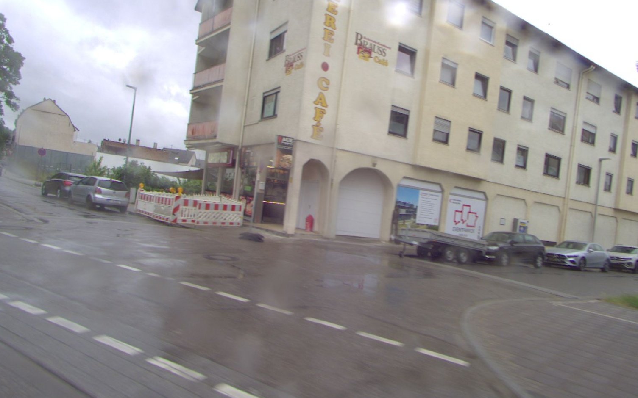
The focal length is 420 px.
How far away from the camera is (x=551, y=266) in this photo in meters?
20.8

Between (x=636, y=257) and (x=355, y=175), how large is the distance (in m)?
17.5

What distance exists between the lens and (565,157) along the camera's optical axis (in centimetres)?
2659

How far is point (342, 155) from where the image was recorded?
690 inches

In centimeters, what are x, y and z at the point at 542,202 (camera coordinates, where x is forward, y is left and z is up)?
(2562, -1393, -20)

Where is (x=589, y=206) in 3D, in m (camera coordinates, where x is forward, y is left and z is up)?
(28.75, -18.96, -0.50)

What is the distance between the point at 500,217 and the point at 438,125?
7.30 metres

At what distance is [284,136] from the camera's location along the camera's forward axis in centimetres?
1739

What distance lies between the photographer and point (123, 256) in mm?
7750

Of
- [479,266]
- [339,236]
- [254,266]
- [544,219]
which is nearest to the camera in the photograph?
[254,266]

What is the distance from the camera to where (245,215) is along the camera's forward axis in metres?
20.7

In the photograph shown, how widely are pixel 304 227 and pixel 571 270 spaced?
12.6 m

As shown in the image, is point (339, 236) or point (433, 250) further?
point (339, 236)

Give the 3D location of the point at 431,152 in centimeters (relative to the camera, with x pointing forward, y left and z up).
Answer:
(1986, -539, 215)

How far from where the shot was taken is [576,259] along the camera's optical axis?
64.0 ft

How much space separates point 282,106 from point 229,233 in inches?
226

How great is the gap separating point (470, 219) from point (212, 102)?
16276mm

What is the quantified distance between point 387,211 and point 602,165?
1976 cm

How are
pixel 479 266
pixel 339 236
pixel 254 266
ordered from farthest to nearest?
pixel 339 236
pixel 479 266
pixel 254 266

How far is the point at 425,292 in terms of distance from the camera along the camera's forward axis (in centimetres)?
806

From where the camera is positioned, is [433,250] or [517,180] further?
[517,180]

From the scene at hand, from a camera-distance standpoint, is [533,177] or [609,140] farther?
[609,140]

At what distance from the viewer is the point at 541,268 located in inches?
718
